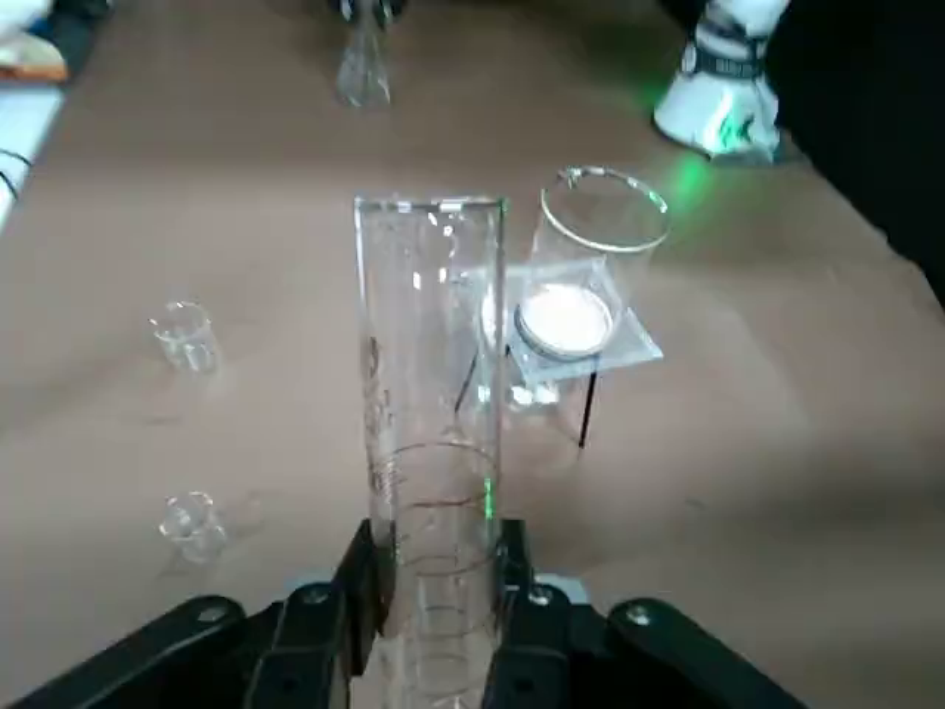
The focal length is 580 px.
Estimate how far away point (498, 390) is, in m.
0.128
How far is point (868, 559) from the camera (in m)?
0.529
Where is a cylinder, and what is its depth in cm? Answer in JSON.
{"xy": [431, 257], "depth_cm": 11.5}
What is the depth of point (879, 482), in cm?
58.5
